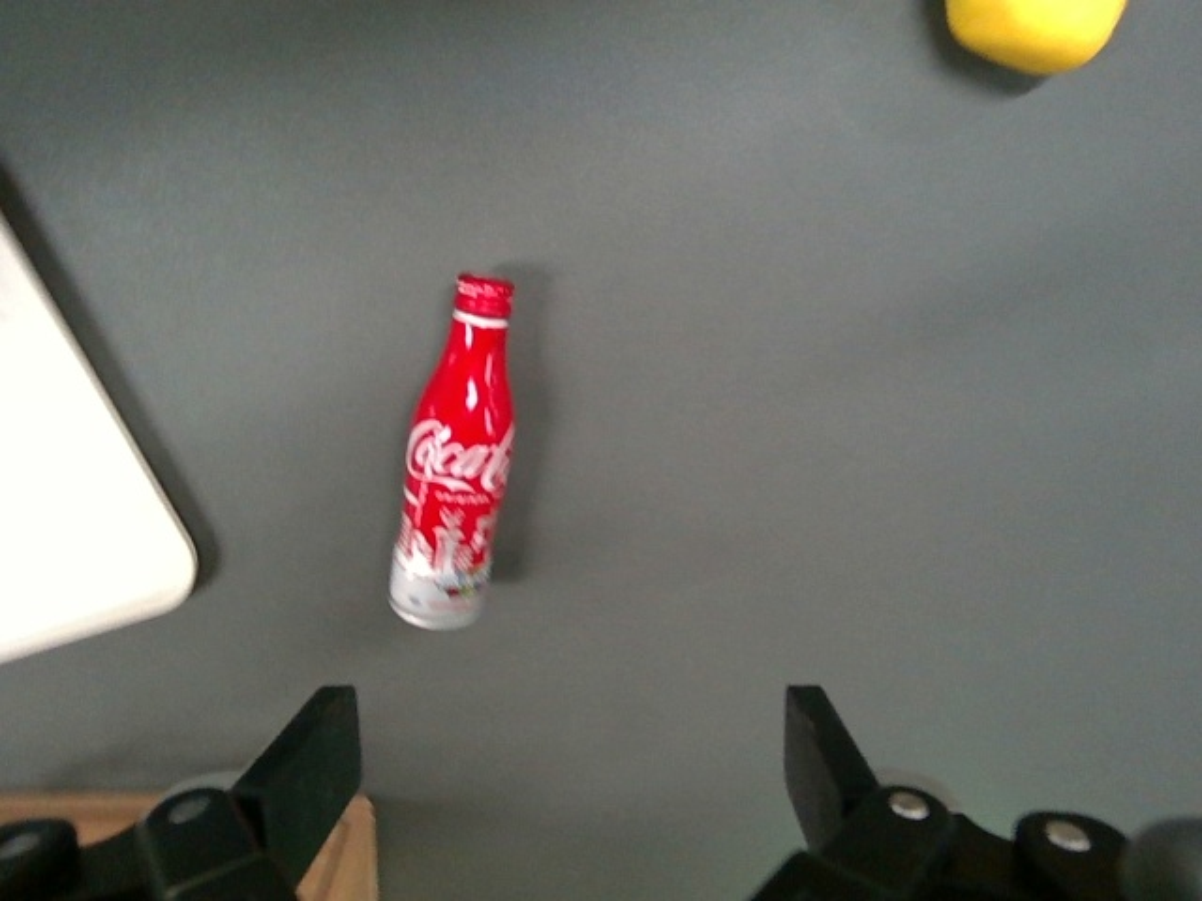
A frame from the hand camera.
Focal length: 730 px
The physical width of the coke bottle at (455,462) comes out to 5.1 cm.
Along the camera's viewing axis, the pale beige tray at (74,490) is 39.0 cm out.
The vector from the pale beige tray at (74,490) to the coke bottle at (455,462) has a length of 22.2 cm.
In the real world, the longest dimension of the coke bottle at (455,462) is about 18.4 cm.
